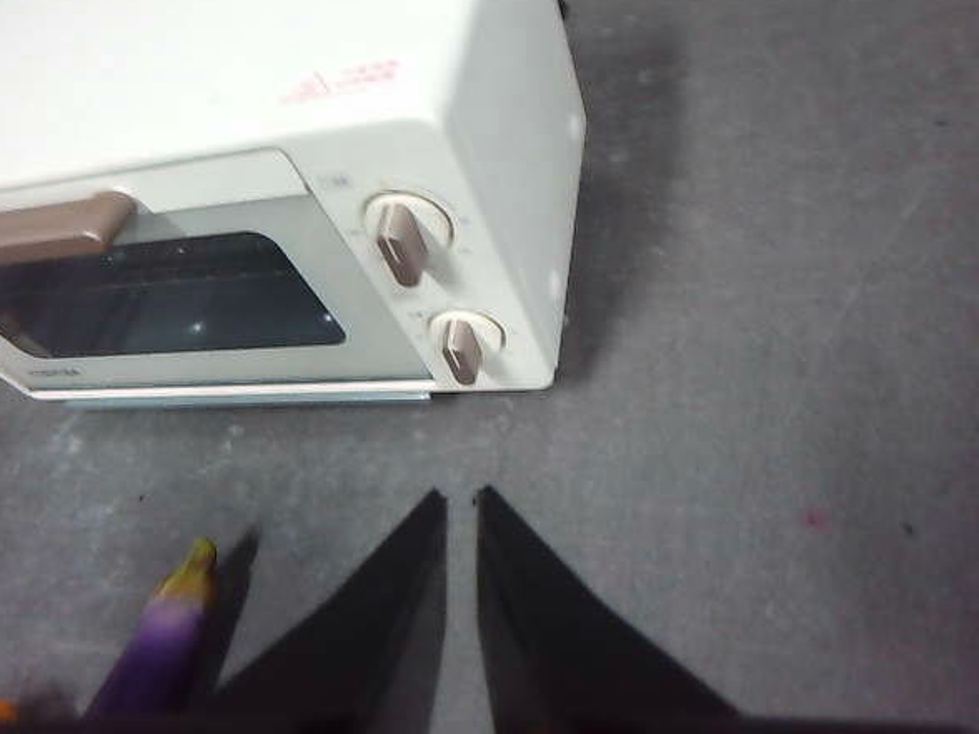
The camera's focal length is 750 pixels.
The end effector points straight at the purple eggplant after shifting 0.144 m to the left and 0.205 m down.
Moving straight along its axis, the tool tip reaches the level of the purple eggplant after 0.162 m.
